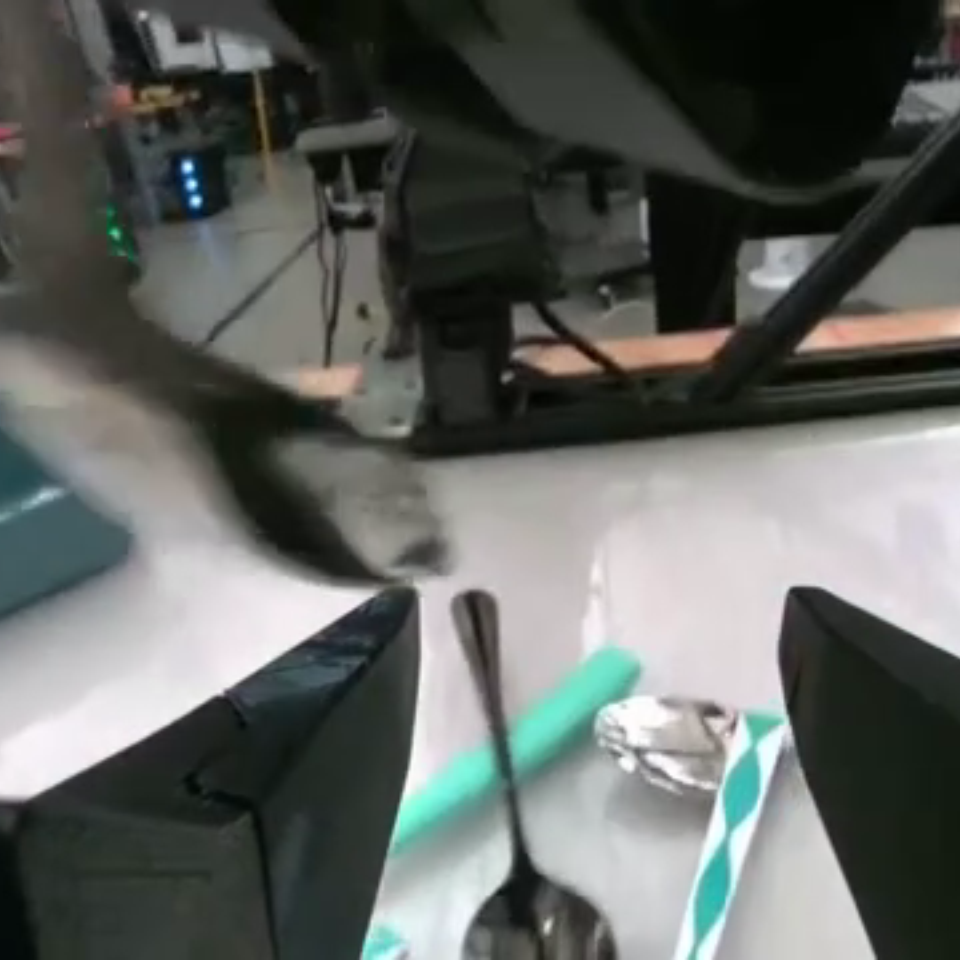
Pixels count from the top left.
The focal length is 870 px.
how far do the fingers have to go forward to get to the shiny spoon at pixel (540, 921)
The approach-axis offset between the TCP and the shiny spoon at pixel (540, 921) is 7.1 cm.
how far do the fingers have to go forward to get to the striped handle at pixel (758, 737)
The approach-axis offset between the TCP and the striped handle at pixel (758, 737) is 12.8 cm.
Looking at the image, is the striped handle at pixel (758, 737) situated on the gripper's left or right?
With the gripper as reference, the striped handle at pixel (758, 737) sits to the right.
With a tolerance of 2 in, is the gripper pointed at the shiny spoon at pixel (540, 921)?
no
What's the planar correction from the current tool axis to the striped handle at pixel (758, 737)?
To line the gripper up with the striped handle at pixel (758, 737) in its own frame, it should move 6.3 cm to the right and 10.8 cm down.
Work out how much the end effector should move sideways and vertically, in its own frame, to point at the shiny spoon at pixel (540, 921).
The alignment correction needed for the shiny spoon at pixel (540, 921) in the gripper frame is 0.5 cm to the left and 12.2 cm down.
